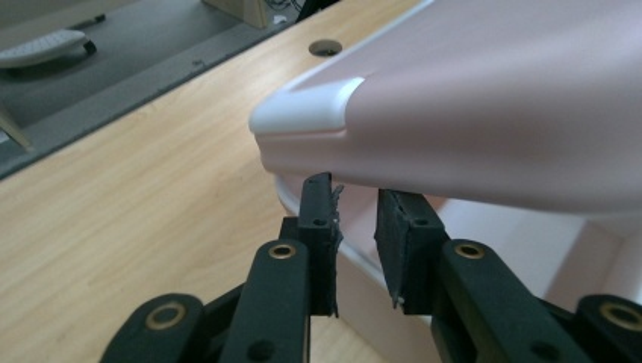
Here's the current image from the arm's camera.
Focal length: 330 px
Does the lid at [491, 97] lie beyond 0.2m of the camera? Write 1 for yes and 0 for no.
0
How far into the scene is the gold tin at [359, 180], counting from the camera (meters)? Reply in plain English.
I don't see the gold tin anywhere in the frame.
